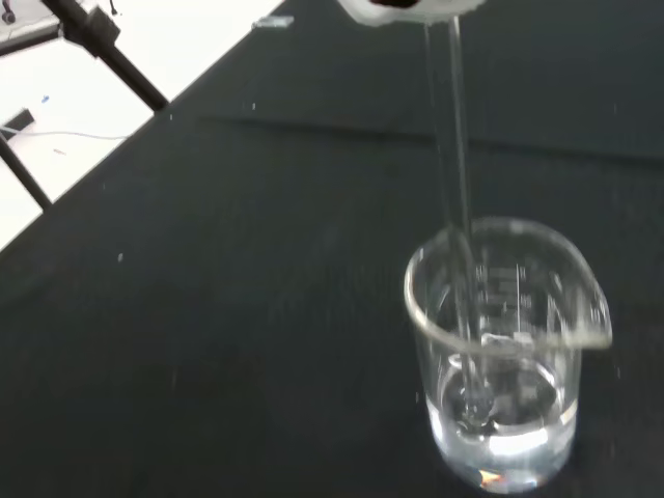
I want the one farther from the camera, the spot at (x=278, y=37) or the spot at (x=353, y=268).
Answer:
The spot at (x=278, y=37)
I want the one farther from the camera, the spot at (x=483, y=100) or the spot at (x=20, y=120).
Answer:
The spot at (x=20, y=120)
I want the one farther from the camera, the spot at (x=65, y=327) or the spot at (x=557, y=70).
Answer:
The spot at (x=557, y=70)
Tell me how far into the scene the spot at (x=270, y=139) sits, measured from the camera.
Answer:
Approximately 52.6 centimeters
